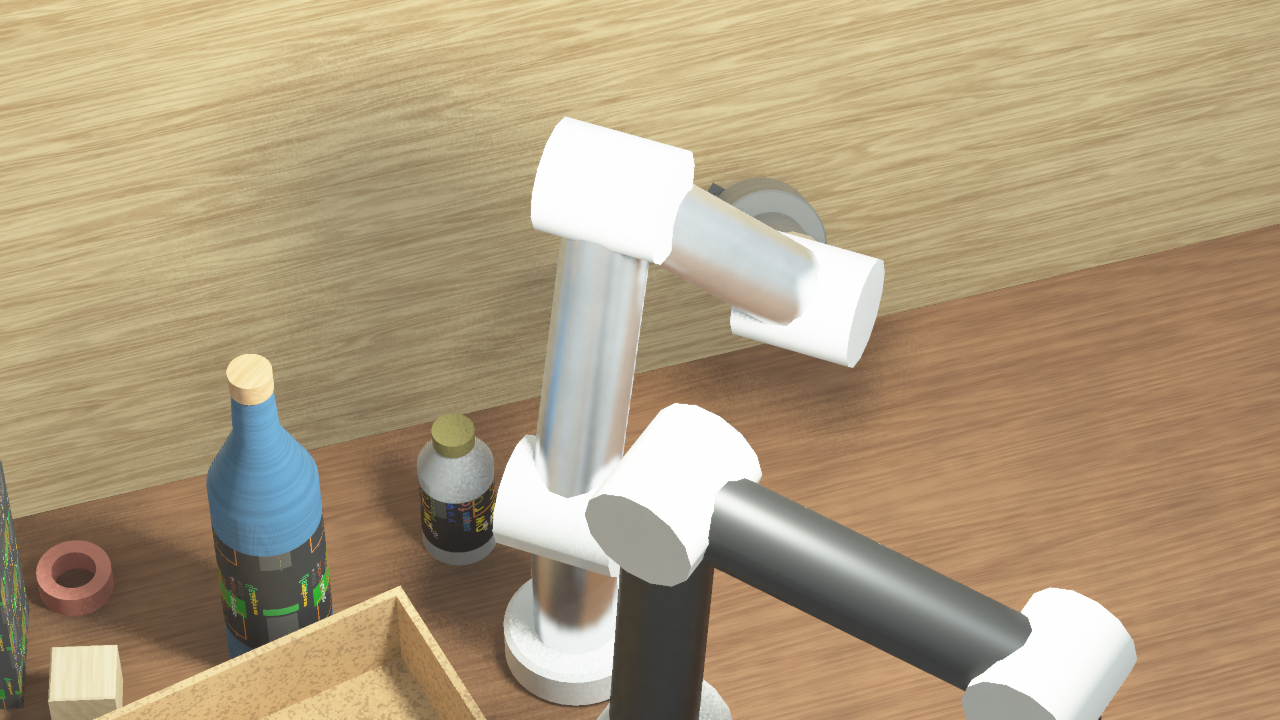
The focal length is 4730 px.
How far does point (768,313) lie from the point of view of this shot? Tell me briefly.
Measured from the camera, point (768,313) is 3.18 metres away.
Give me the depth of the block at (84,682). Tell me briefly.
From the lens, the block at (84,682) is about 3.26 metres away.
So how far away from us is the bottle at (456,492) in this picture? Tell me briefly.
The camera sees the bottle at (456,492) at a depth of 3.32 metres.
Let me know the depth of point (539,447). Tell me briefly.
Point (539,447) has a depth from the camera of 3.17 metres.
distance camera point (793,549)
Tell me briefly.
Point (793,549) is at a depth of 2.90 metres.
